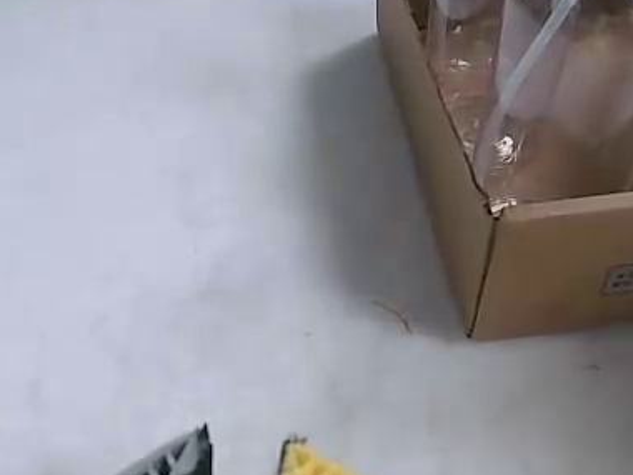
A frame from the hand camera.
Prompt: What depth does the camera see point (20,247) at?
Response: 9.2 in

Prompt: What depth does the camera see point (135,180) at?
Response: 9.9 in

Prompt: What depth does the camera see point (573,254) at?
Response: 7.2 in

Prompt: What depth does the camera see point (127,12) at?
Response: 12.4 in

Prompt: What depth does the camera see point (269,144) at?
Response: 10.2 in

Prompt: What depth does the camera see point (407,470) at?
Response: 7.2 in

